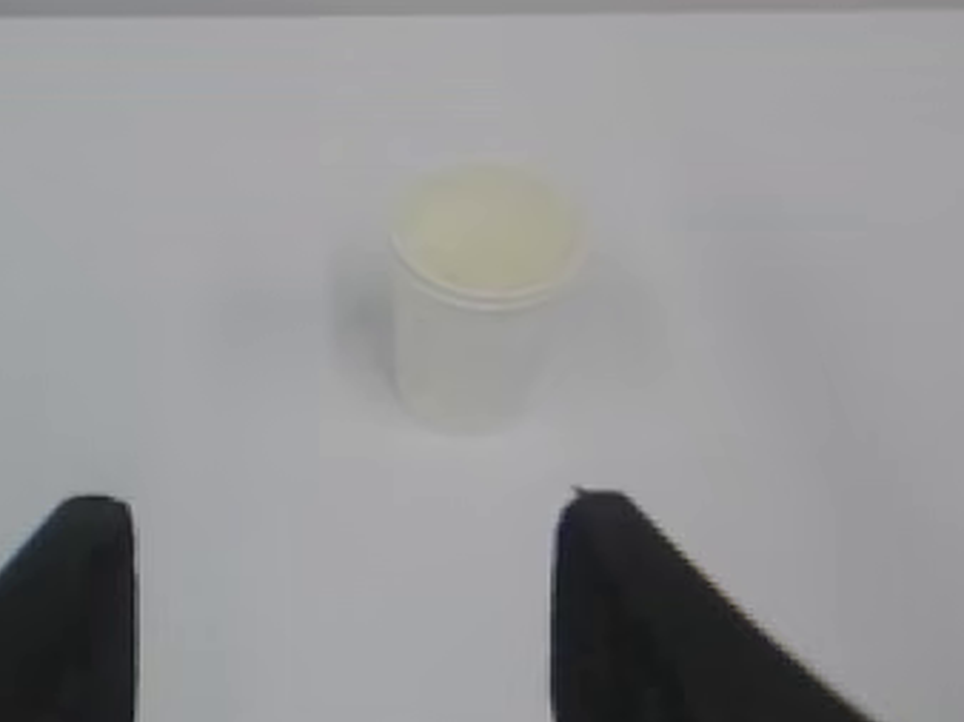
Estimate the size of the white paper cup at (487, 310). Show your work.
Real size ≈ 9.9 cm
Opposite edges: (487, 166), (487, 429)
Apparent size = 429 - 166 = 263 px
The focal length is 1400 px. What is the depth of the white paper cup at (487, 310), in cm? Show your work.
Depth = focal length · real size / apparent size = 1400 · 9.9 / 263 = 52.7 cm
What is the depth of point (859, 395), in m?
0.563
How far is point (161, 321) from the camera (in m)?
0.564
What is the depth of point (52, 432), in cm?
51.6
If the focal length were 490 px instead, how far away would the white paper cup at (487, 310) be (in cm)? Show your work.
Depth = focal length · real size / apparent size = 490 · 9.9 / 263 = 18.4 cm
